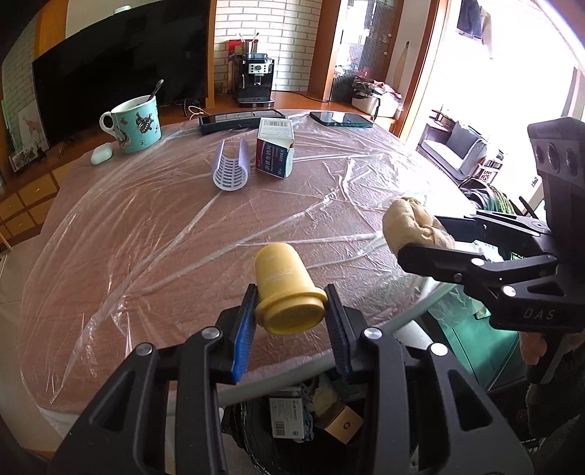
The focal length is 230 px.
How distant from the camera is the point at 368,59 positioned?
131.9 cm

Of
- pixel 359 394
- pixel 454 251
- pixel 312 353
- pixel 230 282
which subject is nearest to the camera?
pixel 454 251

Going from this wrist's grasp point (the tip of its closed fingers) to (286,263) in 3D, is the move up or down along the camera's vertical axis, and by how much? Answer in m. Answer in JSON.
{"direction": "up", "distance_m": 0.022}

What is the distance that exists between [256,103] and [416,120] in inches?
50.57

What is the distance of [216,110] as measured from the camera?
3.698ft

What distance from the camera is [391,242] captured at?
0.128 m

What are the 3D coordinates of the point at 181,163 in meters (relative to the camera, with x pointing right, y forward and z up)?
(-0.152, 0.274, 0.104)

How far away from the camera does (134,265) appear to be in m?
0.168

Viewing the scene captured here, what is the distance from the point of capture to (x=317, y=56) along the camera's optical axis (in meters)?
1.331

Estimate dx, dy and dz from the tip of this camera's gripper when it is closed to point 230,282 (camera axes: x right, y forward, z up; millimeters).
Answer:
(-48, 44, -1)

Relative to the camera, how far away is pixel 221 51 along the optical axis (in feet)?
3.741

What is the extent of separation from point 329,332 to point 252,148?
29.0cm

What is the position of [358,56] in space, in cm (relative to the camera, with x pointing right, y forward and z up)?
(54.1, 129.9, 145.1)

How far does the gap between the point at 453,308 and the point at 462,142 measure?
2410 mm

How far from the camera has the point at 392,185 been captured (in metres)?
0.297

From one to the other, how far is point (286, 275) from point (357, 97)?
1767 mm

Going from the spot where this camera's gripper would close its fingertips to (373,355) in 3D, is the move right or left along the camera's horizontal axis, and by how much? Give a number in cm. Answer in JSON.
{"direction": "right", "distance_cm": 2.9}

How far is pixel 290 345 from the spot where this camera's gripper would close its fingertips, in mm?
45

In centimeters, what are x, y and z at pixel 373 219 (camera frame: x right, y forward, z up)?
(9.4, 24.3, 2.2)

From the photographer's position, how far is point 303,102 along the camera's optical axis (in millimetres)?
1392

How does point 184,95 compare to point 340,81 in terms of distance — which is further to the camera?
point 340,81

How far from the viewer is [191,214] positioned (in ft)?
0.707

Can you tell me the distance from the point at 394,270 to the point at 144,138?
398 millimetres

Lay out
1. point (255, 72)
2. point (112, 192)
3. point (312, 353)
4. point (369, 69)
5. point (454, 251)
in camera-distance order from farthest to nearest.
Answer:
point (369, 69) → point (255, 72) → point (112, 192) → point (312, 353) → point (454, 251)

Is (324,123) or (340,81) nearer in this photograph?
(324,123)

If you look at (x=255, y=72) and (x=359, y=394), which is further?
(x=255, y=72)

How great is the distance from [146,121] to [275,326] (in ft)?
1.177
